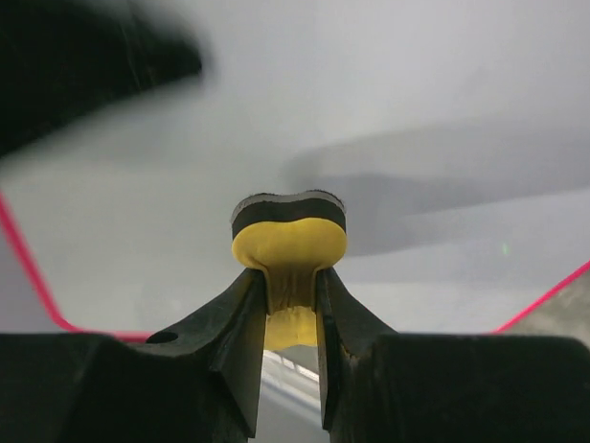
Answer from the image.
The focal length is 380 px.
Q1. is the camera less than 0.2 metres away from the eraser at pixel (288,238)
Return a boolean.
A1. True

Q2. Between point (40,67) and point (123,357), which is at greater depth?
A2. It would be point (40,67).

Q3. What's the z-distance of point (198,11) from the camera, in meters?
A3. It's about 0.162 metres away.

Q4. What depth does the camera see point (348,336) at, in meters?
A4. Maybe 0.076 metres.

Q5. What depth does the camera see point (297,231) at, in meters?
A5. 0.119 metres from the camera.

Q6. Can you tell how far point (332,282) is from the camera, in meters?
A6. It's about 0.118 metres away.

Q7. Tell me the distance from the viewpoint to point (356,25). Give it in meters.
A7. Looks like 0.168 metres.

